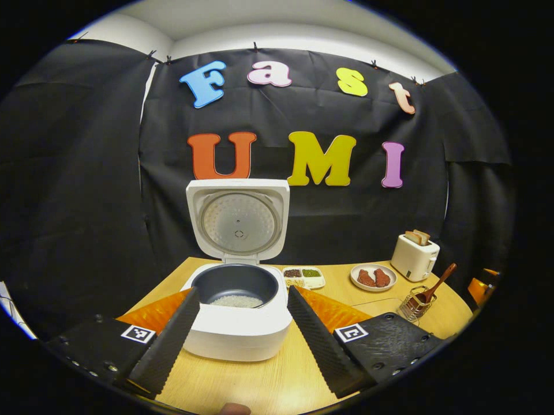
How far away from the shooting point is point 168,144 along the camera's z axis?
2.491 feet

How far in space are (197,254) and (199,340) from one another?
757mm

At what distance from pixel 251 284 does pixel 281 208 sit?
0.766 feet

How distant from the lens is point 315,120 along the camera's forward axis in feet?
2.626

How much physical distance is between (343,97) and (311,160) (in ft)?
1.499

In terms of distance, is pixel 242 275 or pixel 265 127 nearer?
pixel 242 275

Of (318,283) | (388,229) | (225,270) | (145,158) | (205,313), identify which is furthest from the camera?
(388,229)

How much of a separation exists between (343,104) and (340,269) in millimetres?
906

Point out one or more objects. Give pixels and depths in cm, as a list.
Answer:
- dark inner pot [235, 283]: 43.4 cm
- rice cooker [237, 323]: 21.3 cm

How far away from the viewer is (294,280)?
62.3cm

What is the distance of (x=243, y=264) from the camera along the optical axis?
458mm

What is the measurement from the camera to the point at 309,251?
3.096ft

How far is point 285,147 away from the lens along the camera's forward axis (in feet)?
2.710

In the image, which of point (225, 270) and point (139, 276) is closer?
point (225, 270)

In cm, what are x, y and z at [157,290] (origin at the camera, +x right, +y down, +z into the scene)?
(-38.8, 32.0, 45.9)

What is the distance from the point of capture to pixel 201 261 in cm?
75.2

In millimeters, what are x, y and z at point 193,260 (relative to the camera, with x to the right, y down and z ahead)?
(-380, 280, 759)

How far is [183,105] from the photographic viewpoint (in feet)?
2.394
